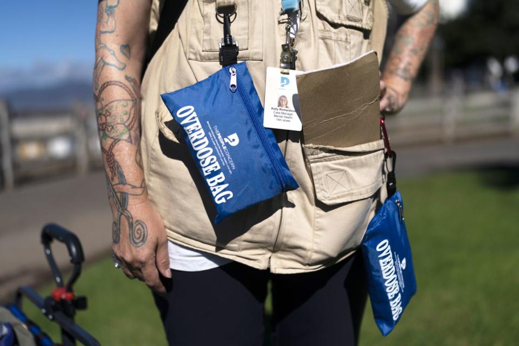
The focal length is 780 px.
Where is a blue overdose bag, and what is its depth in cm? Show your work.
Position in the image: (230, 140)
Edges: (203, 80), (258, 201)
Size in the image = √((258 - 203)² + (201 - 80)²) = 133 px
Real size ≈ 18.1 cm
Depth = focal length × real size / size in the image = 780 × 18.1 / 133 = 106.2 cm
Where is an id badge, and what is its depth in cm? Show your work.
Position in the image: (281, 100)
Edges: (278, 68), (285, 129)
Size in the image = √((285 - 278)² + (129 - 68)²) = 61 px
Real size ≈ 8.4 cm
Depth = focal length × real size / size in the image = 780 × 8.4 / 61 = 107.4 cm
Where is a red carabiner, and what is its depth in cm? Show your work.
Position in the image: (385, 137)
Edges: (380, 117), (390, 157)
Size in the image = √((390 - 380)² + (157 - 117)²) = 41 px
Real size ≈ 6.3 cm
Depth = focal length × real size / size in the image = 780 × 6.3 / 41 = 119.9 cm
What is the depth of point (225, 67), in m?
1.071
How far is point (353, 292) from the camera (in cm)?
121.0
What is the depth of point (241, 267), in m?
1.140
